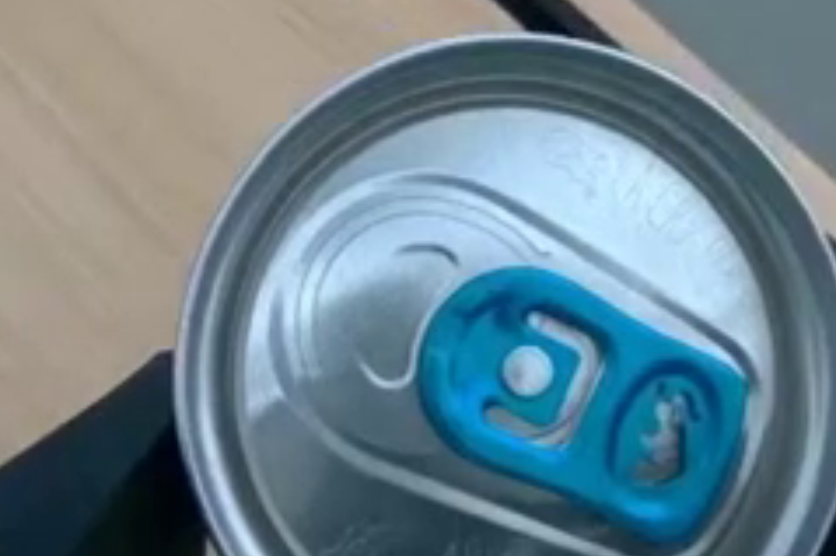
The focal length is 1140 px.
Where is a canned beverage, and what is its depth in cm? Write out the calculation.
Location: (519, 379)
Edge pixels: (210, 231), (823, 538)
Size in pixels = √((823 - 210)² + (538 - 231)²) = 686 px
True size ≈ 5.3 cm
Depth = focal length × true size / size in pixels = 1140 × 5.3 / 686 = 8.8 cm
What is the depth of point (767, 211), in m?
0.091
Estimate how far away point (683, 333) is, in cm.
9.0
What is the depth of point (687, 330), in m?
0.090
